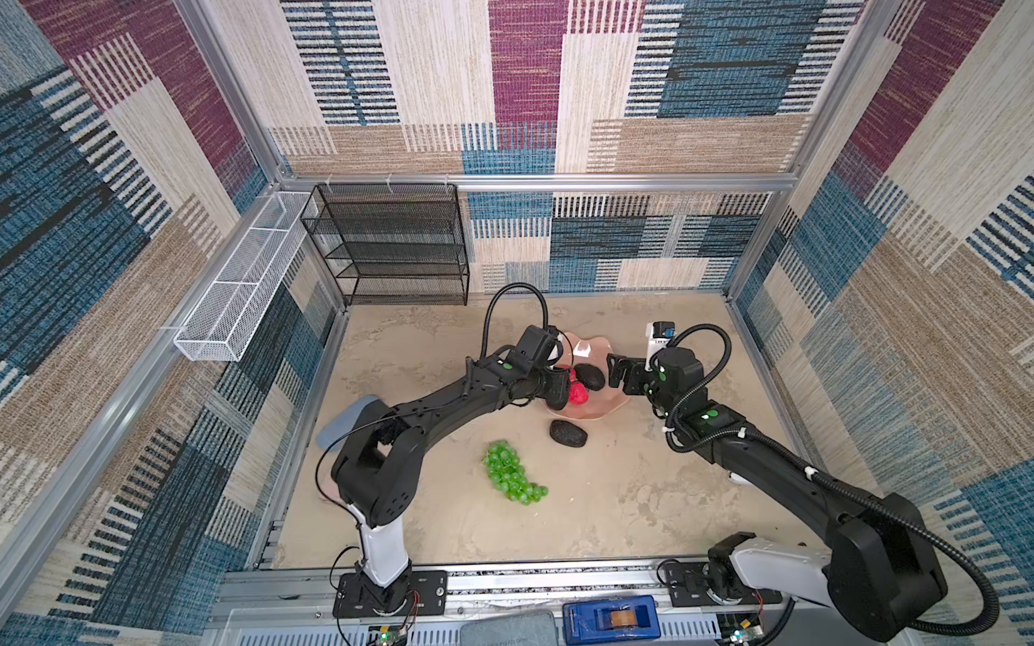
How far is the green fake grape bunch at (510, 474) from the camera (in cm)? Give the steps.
Physical size ≈ 14.3 cm
Opposite edges: (488, 447), (533, 502)
Apparent size = √((533 − 488)² + (502 − 447)²) = 71 px
Focal length ≈ 410 px
Depth = focal length × physical size ÷ apparent size = 410 × 14.3 ÷ 71 = 82.6 cm
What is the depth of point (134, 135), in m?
0.61
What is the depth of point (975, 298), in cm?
59.3
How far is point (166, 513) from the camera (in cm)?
65.4
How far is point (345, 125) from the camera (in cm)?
87.0
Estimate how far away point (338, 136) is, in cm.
88.6
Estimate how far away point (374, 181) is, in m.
0.96
